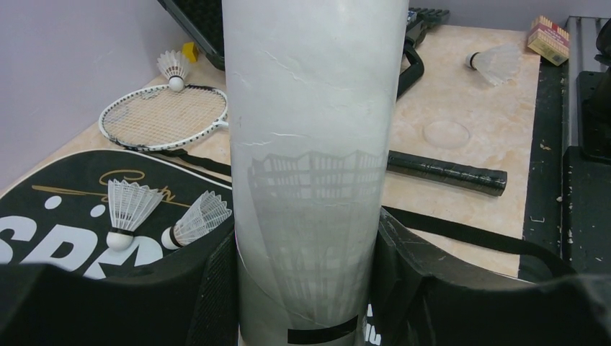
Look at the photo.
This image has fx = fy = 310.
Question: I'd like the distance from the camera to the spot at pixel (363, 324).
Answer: 114 mm

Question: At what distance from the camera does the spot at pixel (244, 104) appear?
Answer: 84 mm

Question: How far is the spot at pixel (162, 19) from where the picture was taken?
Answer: 652 mm

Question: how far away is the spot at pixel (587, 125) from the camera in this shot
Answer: 410 mm

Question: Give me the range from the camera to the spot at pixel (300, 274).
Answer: 94 mm

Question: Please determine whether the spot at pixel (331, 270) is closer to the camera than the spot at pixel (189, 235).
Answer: yep

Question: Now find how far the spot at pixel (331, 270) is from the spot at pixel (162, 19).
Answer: 734 mm

